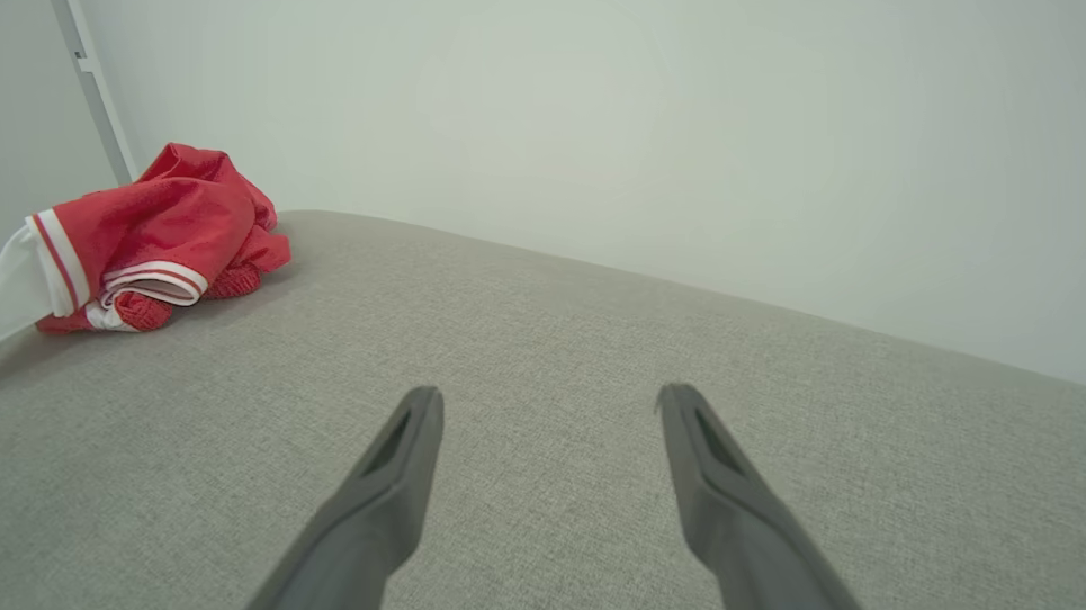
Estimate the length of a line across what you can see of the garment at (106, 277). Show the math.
Physical size ≈ 8.5 cm
Edge pixels: (77, 200), (126, 330)
Apparent size = √((126 - 77)² + (330 - 200)²) = 139 px
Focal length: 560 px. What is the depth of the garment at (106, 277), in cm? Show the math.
Distance from the camera = focal length · physical size / apparent size = 560 · 8.5 / 139 = 34.2 cm
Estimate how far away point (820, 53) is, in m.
0.44
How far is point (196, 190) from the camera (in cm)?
37.3
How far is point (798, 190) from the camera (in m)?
0.50
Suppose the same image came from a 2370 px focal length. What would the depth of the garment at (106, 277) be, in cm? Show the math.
Distance from the camera = focal length · physical size / apparent size = 2370 · 8.5 / 139 = 144.9 cm
